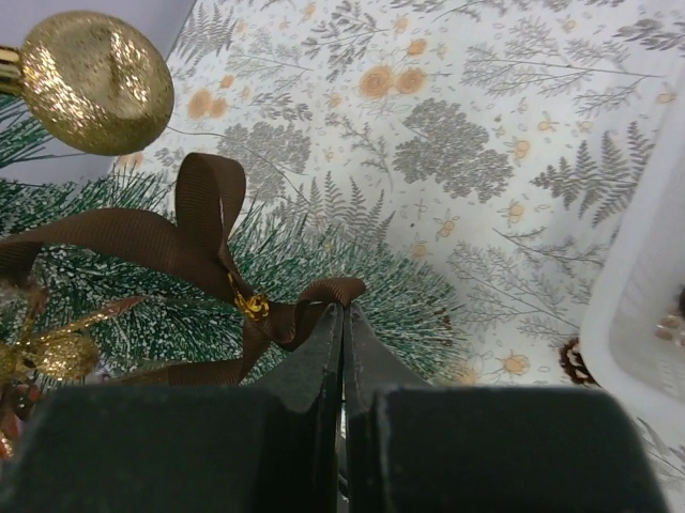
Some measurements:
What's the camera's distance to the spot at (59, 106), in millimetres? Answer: roughly 102 mm
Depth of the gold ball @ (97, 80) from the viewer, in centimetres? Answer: roughly 10.6 cm
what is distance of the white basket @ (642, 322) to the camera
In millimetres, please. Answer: roughly 308 mm
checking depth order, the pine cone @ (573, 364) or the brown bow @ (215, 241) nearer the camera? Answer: the brown bow
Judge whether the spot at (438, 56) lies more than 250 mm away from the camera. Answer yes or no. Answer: yes
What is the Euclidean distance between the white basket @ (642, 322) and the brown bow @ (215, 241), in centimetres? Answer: roughly 31.1 cm
